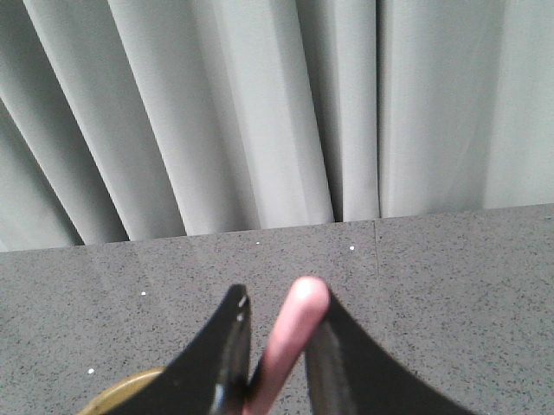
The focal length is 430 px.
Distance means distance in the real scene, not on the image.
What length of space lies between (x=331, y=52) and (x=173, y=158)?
20.8cm

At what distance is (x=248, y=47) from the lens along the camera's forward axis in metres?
0.418

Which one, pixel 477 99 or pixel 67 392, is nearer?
pixel 67 392

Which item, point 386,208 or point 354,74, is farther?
point 386,208

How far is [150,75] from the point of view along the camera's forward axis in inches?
17.15

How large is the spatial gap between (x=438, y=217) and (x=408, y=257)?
0.076 m

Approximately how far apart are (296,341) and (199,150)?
42.0 centimetres

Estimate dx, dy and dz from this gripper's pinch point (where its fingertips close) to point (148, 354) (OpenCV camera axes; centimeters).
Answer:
(-11.3, 10.6, 25.9)

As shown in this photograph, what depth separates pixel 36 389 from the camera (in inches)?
14.39

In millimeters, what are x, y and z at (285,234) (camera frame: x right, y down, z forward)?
(13, 44, 496)

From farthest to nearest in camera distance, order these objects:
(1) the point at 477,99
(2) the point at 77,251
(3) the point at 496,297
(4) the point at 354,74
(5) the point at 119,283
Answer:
(2) the point at 77,251 → (5) the point at 119,283 → (1) the point at 477,99 → (4) the point at 354,74 → (3) the point at 496,297

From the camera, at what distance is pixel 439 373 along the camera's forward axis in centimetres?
30.6

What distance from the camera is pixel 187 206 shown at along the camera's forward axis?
51.9 cm

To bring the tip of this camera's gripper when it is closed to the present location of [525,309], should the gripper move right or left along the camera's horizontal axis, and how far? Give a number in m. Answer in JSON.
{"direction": "right", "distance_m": 0.195}

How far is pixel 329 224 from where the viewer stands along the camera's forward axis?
1.626ft

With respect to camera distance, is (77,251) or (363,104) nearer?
(363,104)

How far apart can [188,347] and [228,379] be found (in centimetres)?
1.4

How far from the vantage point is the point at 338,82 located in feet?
1.413

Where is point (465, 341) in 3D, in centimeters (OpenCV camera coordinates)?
(14.4, 10.9, 32.5)

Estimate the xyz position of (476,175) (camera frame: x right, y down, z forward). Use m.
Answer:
(0.230, -0.024, 0.487)

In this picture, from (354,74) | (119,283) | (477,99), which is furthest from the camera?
(119,283)

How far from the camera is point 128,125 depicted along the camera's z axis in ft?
1.648

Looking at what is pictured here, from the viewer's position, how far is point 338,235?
0.474 meters

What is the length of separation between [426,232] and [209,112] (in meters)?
0.270

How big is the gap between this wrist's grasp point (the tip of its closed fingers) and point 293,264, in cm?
33.1

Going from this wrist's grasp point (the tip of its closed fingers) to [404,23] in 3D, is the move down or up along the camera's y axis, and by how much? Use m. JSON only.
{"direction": "up", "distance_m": 0.188}

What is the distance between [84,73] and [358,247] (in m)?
0.347
